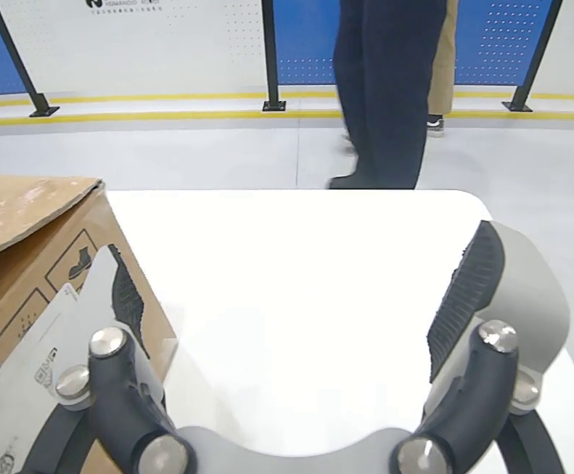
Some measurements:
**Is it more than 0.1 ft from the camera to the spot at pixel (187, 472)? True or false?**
true

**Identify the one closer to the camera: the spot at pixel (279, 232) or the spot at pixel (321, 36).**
the spot at pixel (279, 232)

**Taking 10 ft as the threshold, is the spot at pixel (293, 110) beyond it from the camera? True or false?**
false

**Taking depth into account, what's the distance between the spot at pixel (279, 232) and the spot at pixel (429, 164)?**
roughly 4.6 ft

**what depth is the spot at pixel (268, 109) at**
roughly 6.6 ft

